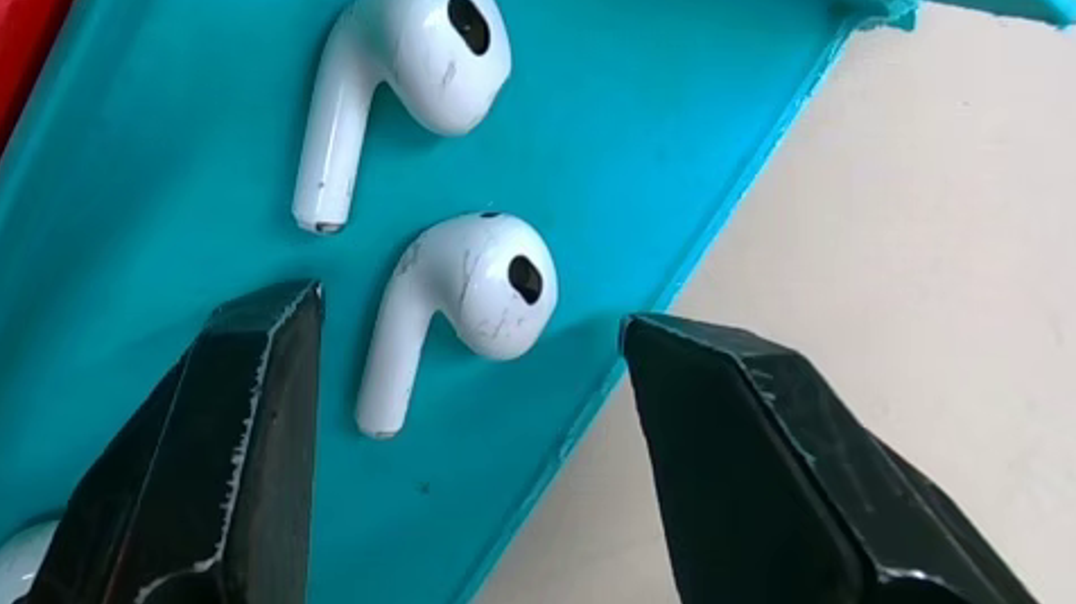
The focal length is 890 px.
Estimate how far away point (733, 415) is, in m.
0.077
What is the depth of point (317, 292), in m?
0.100
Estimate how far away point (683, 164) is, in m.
0.105
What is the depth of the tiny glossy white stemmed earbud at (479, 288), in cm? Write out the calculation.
True size ≈ 2.4 cm
Opposite edges: (366, 359), (548, 246)
Size in pixels = √((548 − 366)² + (359 − 246)²) = 214 px
Distance from the camera = focal length × true size ÷ size in pixels = 890 × 2.4 ÷ 214 = 10.0 cm
